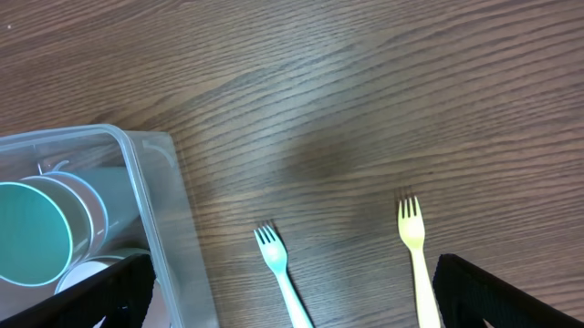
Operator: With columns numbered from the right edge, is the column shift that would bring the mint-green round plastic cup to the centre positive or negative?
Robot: Negative
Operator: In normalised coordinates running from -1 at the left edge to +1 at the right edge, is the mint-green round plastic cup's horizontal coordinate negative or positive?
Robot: Negative
